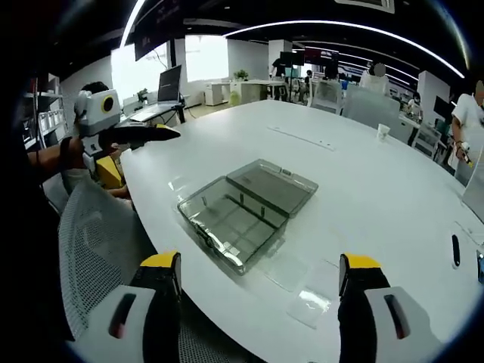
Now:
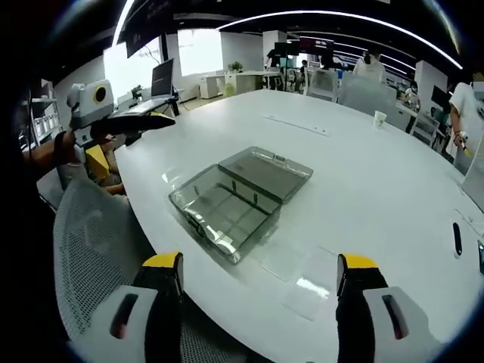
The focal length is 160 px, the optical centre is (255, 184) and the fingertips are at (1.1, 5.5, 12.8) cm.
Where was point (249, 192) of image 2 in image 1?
[257, 205]
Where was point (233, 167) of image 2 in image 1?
[240, 179]
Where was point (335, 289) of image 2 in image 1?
[337, 291]
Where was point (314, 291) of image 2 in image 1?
[316, 302]
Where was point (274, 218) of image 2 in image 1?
[281, 231]
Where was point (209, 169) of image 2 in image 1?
[218, 180]
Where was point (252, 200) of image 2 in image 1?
[260, 213]
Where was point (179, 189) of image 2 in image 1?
[187, 199]
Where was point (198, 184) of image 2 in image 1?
[206, 195]
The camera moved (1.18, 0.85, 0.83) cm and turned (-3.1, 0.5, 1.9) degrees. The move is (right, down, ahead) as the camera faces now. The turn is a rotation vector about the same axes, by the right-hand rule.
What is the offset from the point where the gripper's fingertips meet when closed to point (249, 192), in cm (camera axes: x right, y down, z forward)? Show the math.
Match in image 1: (257, 205)
Lens distortion: small
Without the rotation = (257, 205) rotated by (3.1, -0.5, -1.9) degrees = (256, 196)
Shift in x = 256 - 249 = 7 px, too small to triangulate
Estimated depth: about 28.4 cm
Right of the camera: about -0.9 cm
Down from the camera: about 1.4 cm
From the fingertips = (right, down, depth) - fingertips = (-0.9, 1.4, 28.4) - (1.1, 5.5, 12.8) = (-2.0, -4.1, 15.6) cm
Is that point where the fingertips would close? no
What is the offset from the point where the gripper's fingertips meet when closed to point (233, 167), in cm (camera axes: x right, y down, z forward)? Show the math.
Match in image 1: (240, 179)
Lens distortion: small
Without the rotation = (240, 179) rotated by (3.1, -0.5, -1.9) degrees = (238, 171)
Shift in x = 238 - 233 = 5 px, too small to triangulate
Estimated depth: about 33.2 cm
Right of the camera = (x - centre x) * depth / focal length = (233 - 255) * 33.2 / 160 = -4.6 cm
Down from the camera = (y - centre y) * depth / focal length = (167 - 184) * 33.2 / 160 = -3.5 cm
From the fingertips = (right, down, depth) - fingertips = (-4.6, -3.5, 33.2) - (1.1, 5.5, 12.8) = (-5.7, -9.0, 20.4) cm
Is that point where the fingertips would close? no
